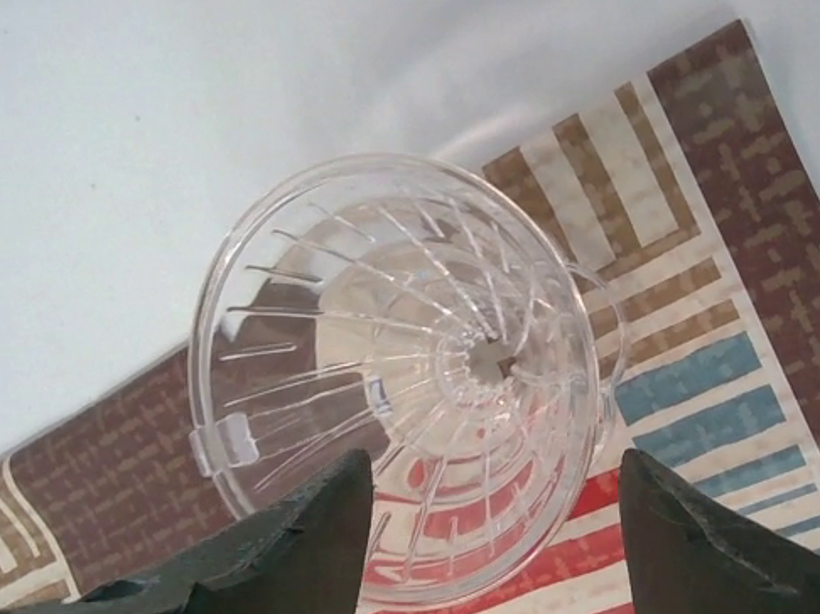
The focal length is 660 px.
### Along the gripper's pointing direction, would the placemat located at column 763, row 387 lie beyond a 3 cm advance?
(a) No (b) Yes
(b)

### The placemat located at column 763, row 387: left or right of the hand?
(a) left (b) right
(b)

